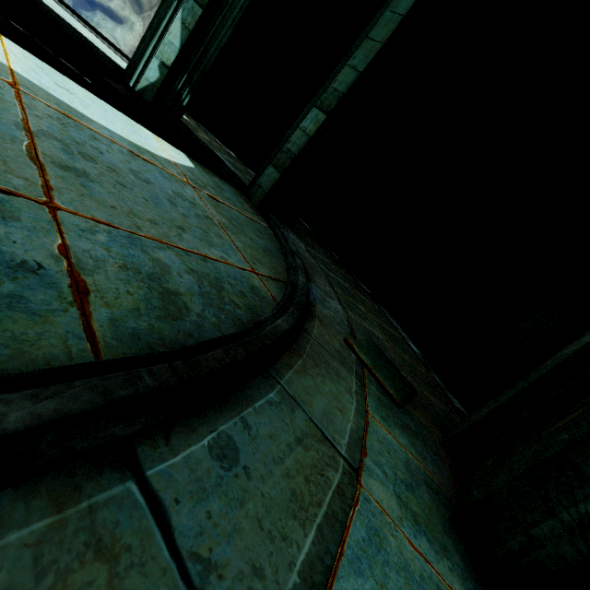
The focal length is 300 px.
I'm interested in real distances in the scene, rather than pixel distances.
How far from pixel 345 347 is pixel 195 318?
165cm

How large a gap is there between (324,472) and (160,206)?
89.5 inches

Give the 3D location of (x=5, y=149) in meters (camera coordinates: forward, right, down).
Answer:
(1.58, -1.55, -0.78)

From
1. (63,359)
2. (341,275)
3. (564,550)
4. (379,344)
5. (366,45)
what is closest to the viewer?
(63,359)

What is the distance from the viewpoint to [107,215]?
179 cm

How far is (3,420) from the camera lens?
0.64 m

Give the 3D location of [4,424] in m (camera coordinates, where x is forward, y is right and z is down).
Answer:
(0.64, -0.63, 0.28)

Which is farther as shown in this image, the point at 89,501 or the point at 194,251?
the point at 194,251

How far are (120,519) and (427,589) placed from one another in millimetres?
1306

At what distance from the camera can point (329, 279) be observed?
4.92 m

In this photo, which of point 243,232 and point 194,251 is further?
point 243,232

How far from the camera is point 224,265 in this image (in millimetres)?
2473

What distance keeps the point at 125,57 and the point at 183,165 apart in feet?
25.1

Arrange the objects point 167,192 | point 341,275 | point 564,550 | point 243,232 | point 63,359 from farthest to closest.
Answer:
1. point 341,275
2. point 243,232
3. point 167,192
4. point 564,550
5. point 63,359

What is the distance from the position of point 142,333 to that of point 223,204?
308 cm

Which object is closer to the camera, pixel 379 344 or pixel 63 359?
pixel 63 359

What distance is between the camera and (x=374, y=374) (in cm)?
275

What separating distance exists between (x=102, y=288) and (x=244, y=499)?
3.44ft

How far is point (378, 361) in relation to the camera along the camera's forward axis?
304cm

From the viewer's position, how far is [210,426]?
1088 millimetres

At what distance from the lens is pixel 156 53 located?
5.65m

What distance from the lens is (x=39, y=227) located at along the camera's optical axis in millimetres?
1328

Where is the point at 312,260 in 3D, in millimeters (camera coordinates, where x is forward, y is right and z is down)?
(5191, 316, -608)
